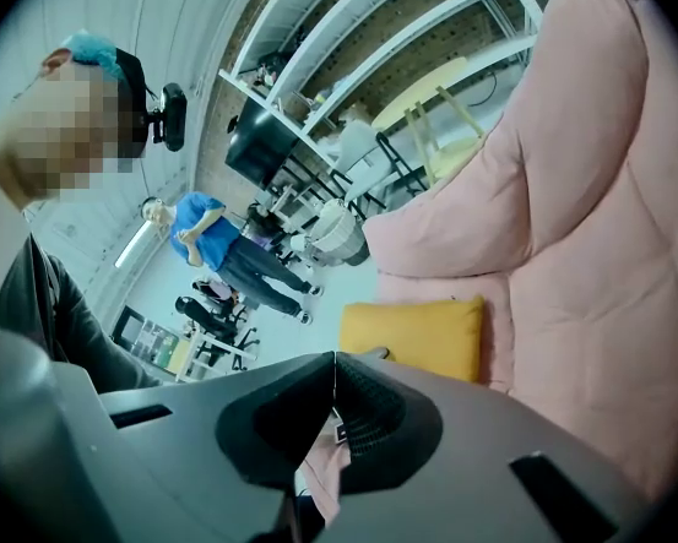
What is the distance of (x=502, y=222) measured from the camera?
9.95 inches

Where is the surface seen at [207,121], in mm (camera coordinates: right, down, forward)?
(-2069, -2340, 2022)

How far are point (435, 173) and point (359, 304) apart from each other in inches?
37.78

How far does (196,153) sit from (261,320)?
328.4 cm

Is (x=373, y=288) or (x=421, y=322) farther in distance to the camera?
(x=373, y=288)

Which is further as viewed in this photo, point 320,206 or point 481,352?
point 320,206

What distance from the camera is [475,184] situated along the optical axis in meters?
0.266

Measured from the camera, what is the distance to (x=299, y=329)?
5.721ft

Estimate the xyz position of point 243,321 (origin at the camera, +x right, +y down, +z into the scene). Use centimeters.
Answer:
(-177.4, 94.9, 317.1)

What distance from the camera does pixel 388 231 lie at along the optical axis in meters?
0.451

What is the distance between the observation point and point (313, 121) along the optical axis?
132.3 cm

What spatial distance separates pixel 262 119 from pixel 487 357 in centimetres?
246.7

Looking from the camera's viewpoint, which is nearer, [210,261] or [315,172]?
[210,261]

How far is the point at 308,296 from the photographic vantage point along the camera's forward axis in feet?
6.364

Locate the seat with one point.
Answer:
(595,238)

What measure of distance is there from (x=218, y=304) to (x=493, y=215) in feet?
12.481

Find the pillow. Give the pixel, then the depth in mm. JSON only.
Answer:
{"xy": [417, 338], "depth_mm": 357}

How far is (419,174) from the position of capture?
60.98 inches

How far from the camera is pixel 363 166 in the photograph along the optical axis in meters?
2.146
